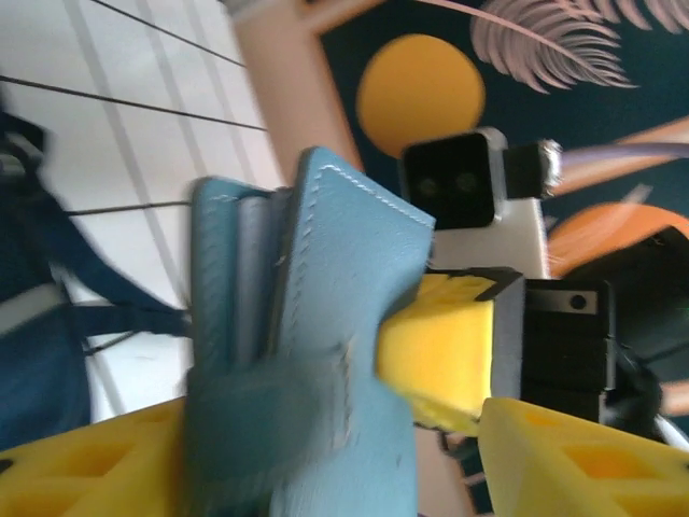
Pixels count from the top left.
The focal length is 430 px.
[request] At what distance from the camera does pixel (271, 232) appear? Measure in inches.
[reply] About 3.3 inches.
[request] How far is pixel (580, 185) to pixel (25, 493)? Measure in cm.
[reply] About 65.8 centimeters.
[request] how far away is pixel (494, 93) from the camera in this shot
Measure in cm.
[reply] About 60.4 centimeters.
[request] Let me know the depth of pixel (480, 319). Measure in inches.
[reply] About 4.8 inches.
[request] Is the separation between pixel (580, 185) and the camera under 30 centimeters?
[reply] No.
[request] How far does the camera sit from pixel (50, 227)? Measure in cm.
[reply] About 29.0 centimeters.
